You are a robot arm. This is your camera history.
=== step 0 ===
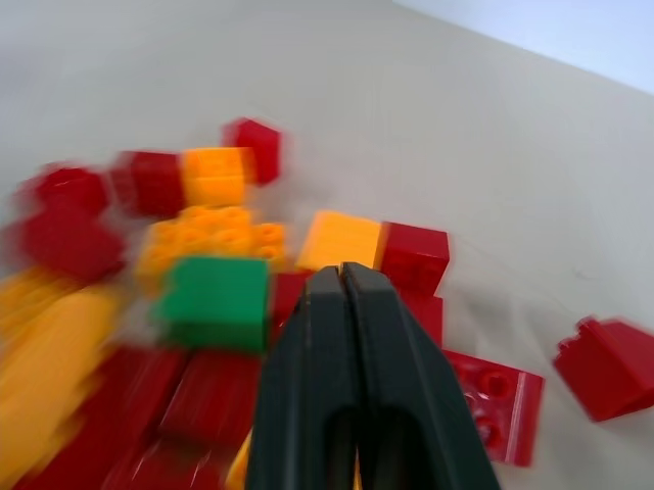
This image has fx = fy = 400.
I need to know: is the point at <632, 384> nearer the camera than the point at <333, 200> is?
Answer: yep
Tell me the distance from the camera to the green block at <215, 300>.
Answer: roughly 14.8 cm
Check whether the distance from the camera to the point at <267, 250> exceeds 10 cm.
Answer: yep
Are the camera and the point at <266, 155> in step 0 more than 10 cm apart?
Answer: yep
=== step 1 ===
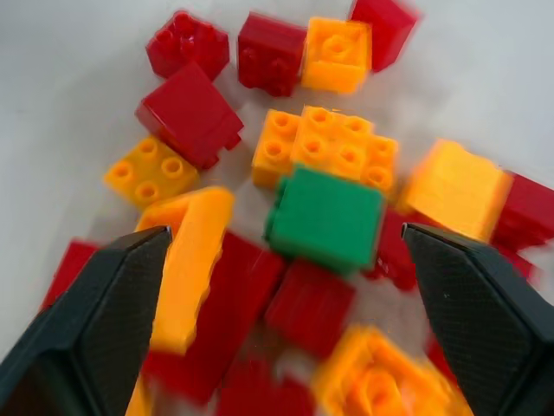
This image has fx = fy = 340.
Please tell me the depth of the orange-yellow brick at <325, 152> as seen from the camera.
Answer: roughly 15.0 cm
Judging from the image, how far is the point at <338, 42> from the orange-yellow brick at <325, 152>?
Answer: roughly 6.8 cm
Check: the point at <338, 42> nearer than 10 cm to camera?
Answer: nope
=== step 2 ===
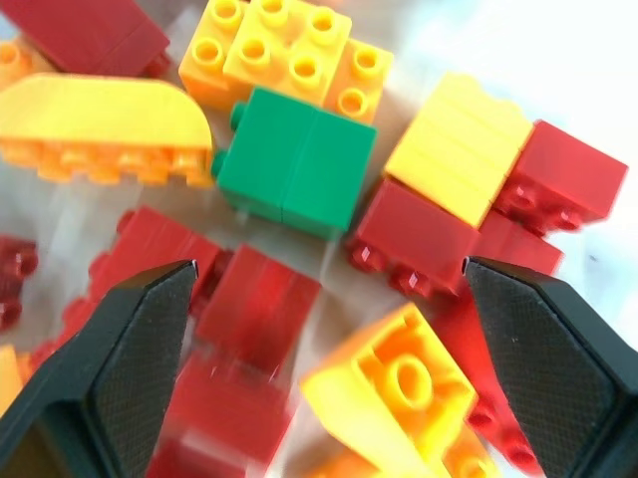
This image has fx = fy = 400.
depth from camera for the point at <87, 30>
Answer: roughly 11.6 cm
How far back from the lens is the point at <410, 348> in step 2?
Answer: roughly 10.3 cm
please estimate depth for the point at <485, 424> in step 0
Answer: roughly 13.9 cm
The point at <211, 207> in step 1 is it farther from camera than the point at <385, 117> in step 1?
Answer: nope
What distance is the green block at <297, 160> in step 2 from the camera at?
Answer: roughly 11.2 cm
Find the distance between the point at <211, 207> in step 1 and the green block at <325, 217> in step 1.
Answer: roughly 4.3 cm
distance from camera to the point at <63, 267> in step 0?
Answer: roughly 16.8 cm
